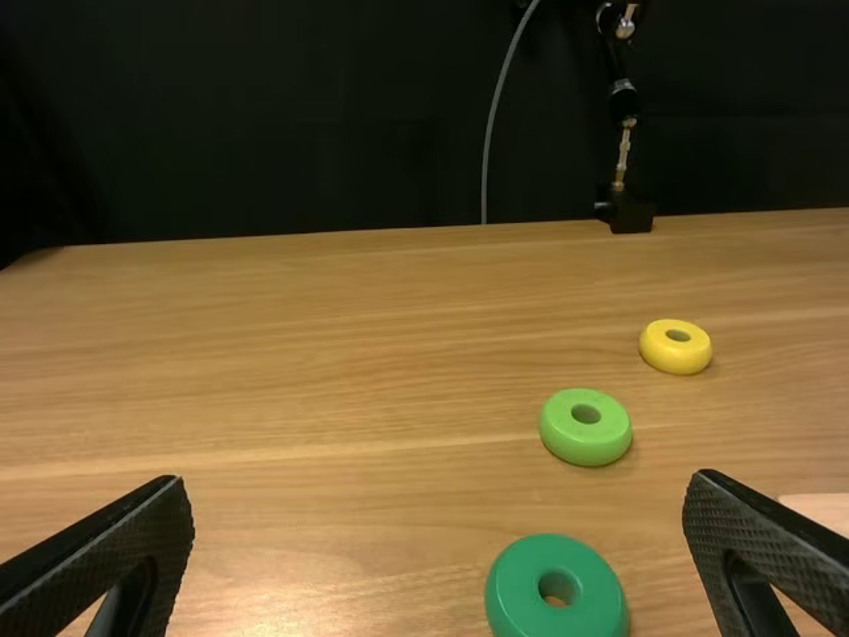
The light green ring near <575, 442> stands 0.8 inches high.
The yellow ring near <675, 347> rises 0.8 inches from the table.
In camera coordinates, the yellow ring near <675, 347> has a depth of 14.0 inches.
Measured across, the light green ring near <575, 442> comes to 2.0 inches.
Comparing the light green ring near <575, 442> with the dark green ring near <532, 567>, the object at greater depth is the light green ring.
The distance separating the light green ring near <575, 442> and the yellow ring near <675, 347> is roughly 4.9 inches.
